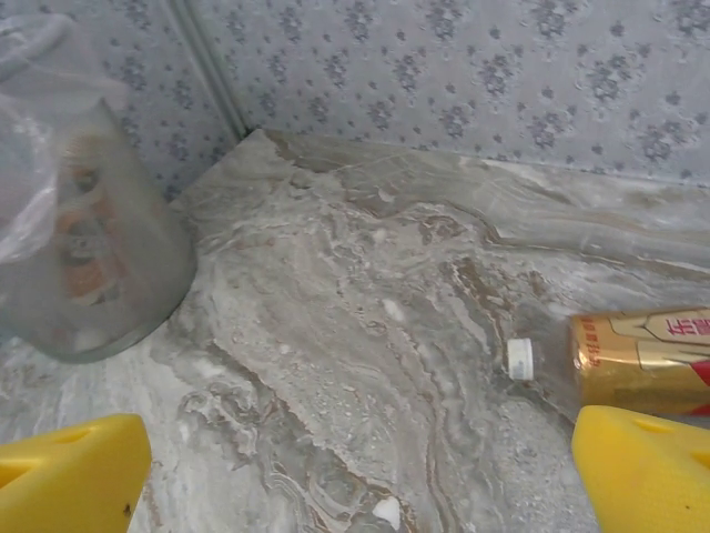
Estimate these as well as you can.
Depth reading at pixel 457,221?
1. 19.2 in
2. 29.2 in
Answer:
1
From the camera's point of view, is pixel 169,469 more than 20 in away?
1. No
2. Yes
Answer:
1
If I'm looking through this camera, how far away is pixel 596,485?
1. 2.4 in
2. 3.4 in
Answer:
2
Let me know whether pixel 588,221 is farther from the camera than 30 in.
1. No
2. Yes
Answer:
1
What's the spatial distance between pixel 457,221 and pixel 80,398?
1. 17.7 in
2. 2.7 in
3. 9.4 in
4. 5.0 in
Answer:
1
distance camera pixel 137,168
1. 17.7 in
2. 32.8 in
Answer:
1
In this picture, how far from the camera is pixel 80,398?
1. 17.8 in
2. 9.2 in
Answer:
1
